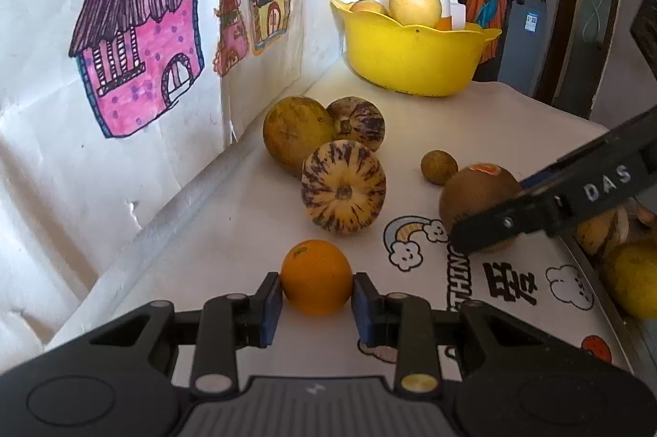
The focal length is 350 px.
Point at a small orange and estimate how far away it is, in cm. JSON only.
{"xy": [316, 273], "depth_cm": 14.1}
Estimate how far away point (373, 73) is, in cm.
39.6
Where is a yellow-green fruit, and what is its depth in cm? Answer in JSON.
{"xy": [298, 124], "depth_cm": 23.1}
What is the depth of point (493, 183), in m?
0.181
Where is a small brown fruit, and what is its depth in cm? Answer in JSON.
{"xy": [437, 164], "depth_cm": 25.1}
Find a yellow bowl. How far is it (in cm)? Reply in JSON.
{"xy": [419, 60], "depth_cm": 35.2}
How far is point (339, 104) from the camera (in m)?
0.266
